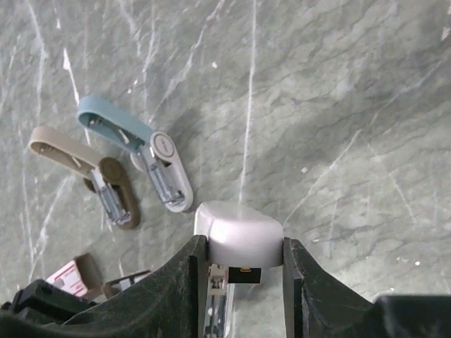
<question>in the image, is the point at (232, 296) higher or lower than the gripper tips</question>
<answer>lower</answer>
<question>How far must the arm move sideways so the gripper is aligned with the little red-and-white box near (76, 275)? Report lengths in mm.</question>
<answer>left: 181 mm</answer>
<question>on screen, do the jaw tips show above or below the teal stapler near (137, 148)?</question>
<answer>below</answer>
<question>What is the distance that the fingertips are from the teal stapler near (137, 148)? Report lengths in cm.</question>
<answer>~20.2 cm</answer>
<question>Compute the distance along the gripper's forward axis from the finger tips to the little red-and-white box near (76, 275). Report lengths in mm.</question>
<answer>~109 mm</answer>
